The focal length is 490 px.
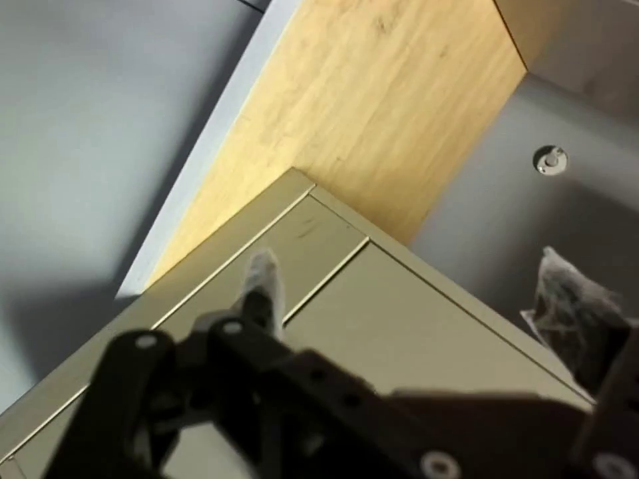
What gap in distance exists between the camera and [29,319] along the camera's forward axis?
1.797 ft

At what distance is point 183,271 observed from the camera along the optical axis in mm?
492

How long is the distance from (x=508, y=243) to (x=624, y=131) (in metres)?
0.379

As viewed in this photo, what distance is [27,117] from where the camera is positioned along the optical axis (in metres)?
0.542

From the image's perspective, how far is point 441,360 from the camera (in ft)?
1.405

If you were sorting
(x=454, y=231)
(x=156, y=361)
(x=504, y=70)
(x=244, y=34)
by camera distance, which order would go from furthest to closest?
(x=454, y=231) > (x=504, y=70) > (x=244, y=34) > (x=156, y=361)

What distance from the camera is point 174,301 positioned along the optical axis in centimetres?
47.5

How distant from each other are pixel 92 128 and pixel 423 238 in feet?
3.758

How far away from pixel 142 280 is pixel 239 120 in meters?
0.187

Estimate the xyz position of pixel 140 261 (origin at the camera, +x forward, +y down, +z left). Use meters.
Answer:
(0.479, 0.022, 0.178)

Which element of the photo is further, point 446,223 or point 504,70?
point 446,223

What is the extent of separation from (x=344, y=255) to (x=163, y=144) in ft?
0.677

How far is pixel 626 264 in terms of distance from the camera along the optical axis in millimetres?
1201

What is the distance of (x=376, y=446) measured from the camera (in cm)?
7.2

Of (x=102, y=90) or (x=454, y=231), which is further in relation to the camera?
(x=454, y=231)

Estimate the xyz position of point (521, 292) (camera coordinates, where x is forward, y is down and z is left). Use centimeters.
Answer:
(135.6, 14.5, -55.3)

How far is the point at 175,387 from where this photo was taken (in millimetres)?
110

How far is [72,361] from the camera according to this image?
44.9 cm

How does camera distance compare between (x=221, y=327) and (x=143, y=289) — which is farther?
(x=143, y=289)

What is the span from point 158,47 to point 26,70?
190mm

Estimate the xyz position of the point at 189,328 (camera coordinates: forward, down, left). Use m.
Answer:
(0.457, 0.084, 0.123)

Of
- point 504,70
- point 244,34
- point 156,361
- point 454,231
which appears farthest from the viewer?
point 454,231

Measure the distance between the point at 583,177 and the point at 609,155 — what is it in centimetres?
7.4
